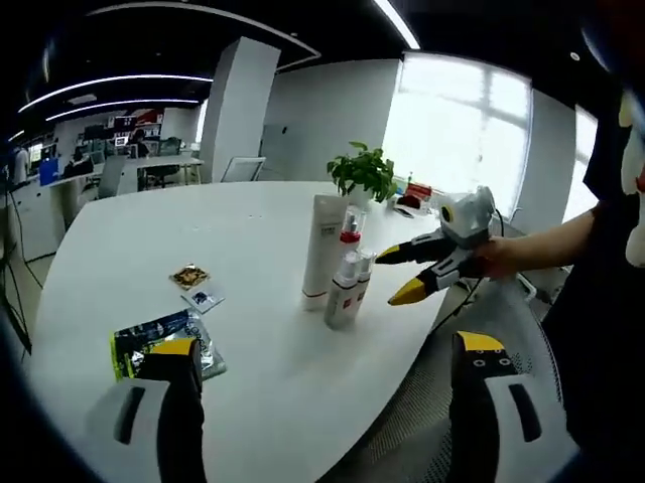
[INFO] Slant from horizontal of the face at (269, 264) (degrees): 0°
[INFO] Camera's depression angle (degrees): 23°
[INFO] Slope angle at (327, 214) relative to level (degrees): 82°
